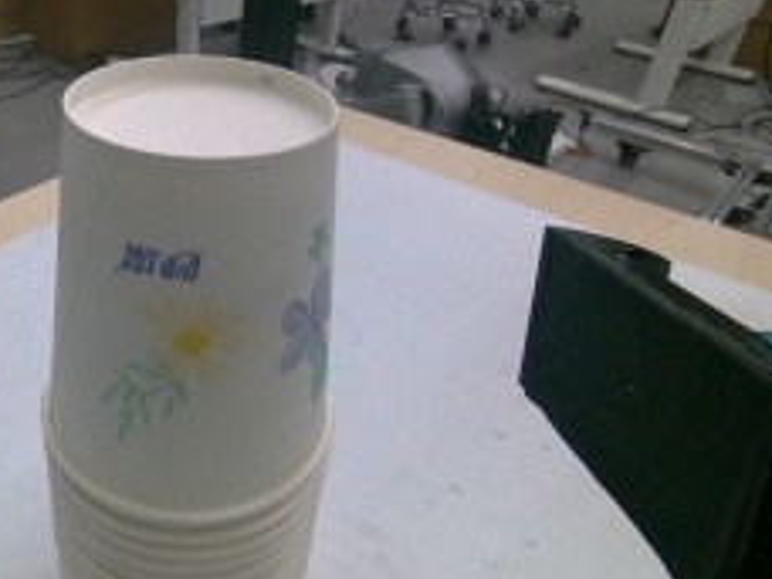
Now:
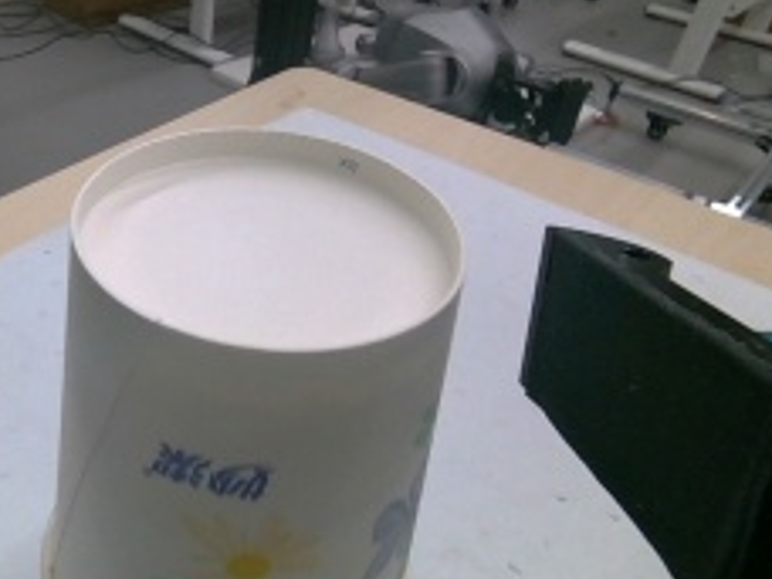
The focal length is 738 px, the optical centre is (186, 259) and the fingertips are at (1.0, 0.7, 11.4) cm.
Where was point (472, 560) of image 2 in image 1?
[418, 482]
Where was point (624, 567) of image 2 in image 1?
[556, 486]
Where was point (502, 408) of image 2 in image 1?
[452, 363]
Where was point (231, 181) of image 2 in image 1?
[182, 92]
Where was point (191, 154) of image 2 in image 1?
[149, 75]
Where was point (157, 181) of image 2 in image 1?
[126, 91]
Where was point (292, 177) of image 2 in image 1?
[226, 91]
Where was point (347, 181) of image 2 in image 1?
[268, 99]
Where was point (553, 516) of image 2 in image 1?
[493, 448]
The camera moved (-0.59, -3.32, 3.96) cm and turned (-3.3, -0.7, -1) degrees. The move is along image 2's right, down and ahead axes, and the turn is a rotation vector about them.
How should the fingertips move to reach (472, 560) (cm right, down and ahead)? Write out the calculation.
Match in image 1: (418, 482)
Lens distortion: small
Corrected for the turn = (418, 482) rotated by (3.3, 0.7, 1) degrees = (421, 441)
Disparity in y = 441 − 560 = -119 px
Pixels from centre = 441 − 259 = 182 px
Depth = (focal length × move down − pixels from centre × move ahead) ÷ disparity = (738 × (-3.32) − 182 × 3.96) ÷ (-119) = (-2450.16 − 720.72) ÷ (-119) = -3170.88 ÷ (-119) = 26.6 cm
Right of the camera = (x − centre x) × depth ÷ focal length = (472 − 186) × 26.6 ÷ 738 = 10.3 cm
Down from the camera = (y − centre y) × depth ÷ focal length = (560 − 259) × 26.6 ÷ 738 = 10.8 cm
From the fingertips = (right, down, depth) − fingertips = (10.3, 10.8, 26.6) − (1.0, 0.7, 11.4) = (9.3, 10.1, 15.2) cm
Between the fingers? no
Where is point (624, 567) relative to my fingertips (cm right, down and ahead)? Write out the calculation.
Match in image 1: (556, 486)
Lens distortion: small
Corrected for the turn = (556, 486) rotated by (3.3, 0.7, 1) degrees = (558, 448)
Disparity in y = 448 − 567 = -119 px
Pixels from centre = 448 − 259 = 189 px
Depth = (focal length × move down − pixels from centre × move ahead) ÷ disparity = (738 × (-3.32) − 189 × 3.96) ÷ (-119) = (-2450.16 − 748.44) ÷ (-119) = -3198.6 ÷ (-119) = 26.9 cm
Right of the camera ≈ 16.2 cm
Down from the camera ≈ 11.3 cm
From the fingertips = (right, down, depth) − fingertips = (16.2, 11.3, 26.9) − (1.0, 0.7, 11.4) = (15.2, 10.6, 15.5) cm
Between the fingers? no
